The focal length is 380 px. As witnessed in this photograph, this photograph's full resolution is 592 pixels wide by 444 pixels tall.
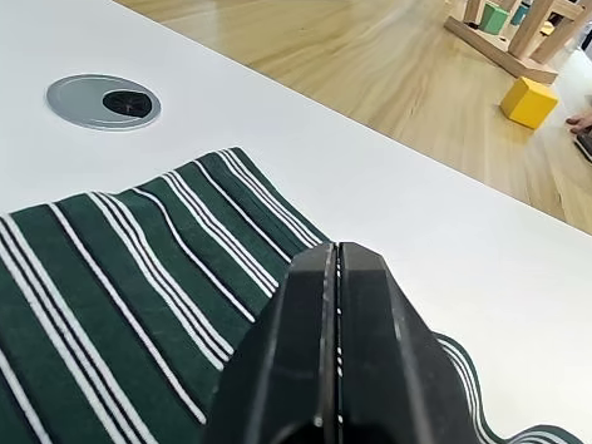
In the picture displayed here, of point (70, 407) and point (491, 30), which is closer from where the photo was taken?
point (70, 407)

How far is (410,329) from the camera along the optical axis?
0.209 ft

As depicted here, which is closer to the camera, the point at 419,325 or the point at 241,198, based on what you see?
the point at 419,325

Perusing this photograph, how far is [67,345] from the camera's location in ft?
0.443

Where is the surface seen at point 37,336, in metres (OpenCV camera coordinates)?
(-0.087, 0.039, 0.135)

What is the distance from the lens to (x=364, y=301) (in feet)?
0.223

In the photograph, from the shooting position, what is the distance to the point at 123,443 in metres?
0.122

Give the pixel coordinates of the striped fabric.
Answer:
(74, 341)

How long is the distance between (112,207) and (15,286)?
0.163ft

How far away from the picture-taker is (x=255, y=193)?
0.718ft

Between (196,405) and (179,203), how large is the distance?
9.9 cm

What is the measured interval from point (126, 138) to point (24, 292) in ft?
0.374

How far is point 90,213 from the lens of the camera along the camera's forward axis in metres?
0.173

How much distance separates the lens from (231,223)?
19.5 cm

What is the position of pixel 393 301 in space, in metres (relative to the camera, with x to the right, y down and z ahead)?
(0.018, 0.015, 0.068)

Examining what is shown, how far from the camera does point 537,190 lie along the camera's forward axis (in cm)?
37.4

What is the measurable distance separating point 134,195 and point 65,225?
0.034m

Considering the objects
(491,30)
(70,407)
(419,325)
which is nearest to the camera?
(419,325)
